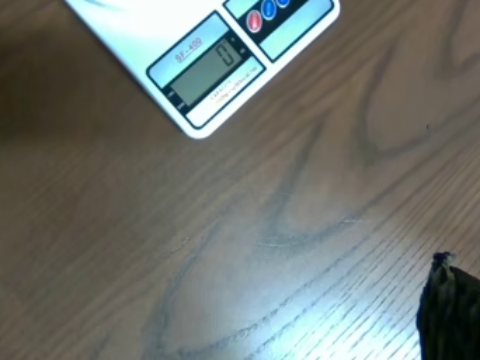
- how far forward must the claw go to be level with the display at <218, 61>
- Around 9.3 inches to go.
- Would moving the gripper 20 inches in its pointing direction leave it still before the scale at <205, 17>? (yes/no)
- No.
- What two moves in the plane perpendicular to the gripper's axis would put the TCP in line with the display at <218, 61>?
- It's 0.3 inches right and 1.0 inches down.
